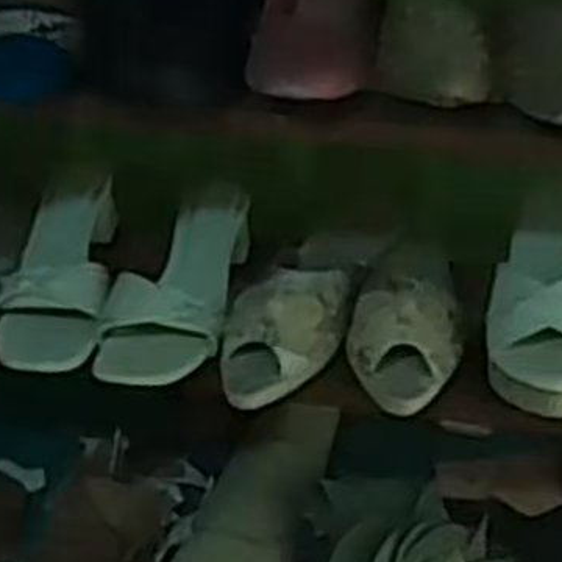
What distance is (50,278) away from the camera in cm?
99.8

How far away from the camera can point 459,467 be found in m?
1.18

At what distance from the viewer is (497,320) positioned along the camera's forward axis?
923mm

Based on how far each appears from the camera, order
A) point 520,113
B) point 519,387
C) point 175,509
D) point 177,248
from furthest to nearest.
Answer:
1. point 175,509
2. point 177,248
3. point 519,387
4. point 520,113

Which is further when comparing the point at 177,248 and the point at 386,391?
the point at 177,248

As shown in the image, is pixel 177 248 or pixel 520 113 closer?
pixel 520 113

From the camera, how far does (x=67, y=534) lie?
109.2 centimetres

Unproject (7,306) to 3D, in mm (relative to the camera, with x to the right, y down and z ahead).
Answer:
(-217, 21, 993)

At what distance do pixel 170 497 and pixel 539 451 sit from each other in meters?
0.36

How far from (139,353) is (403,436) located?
1.141 feet

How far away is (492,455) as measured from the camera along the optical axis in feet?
3.88

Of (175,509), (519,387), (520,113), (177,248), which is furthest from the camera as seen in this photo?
(175,509)

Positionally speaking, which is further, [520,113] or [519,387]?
[519,387]

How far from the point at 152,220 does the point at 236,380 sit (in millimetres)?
270

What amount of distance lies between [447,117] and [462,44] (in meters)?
0.05

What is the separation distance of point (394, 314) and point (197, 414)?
33.8cm

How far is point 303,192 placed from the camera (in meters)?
1.24

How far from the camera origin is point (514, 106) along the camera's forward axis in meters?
0.79

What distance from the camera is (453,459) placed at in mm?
1190

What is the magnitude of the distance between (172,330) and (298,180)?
0.32 meters

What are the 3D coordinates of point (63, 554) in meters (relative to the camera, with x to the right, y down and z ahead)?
(-0.193, 0.243, 1.089)

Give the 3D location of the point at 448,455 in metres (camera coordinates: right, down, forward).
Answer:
(0.164, 0.169, 1.194)

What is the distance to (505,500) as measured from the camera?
1152 millimetres
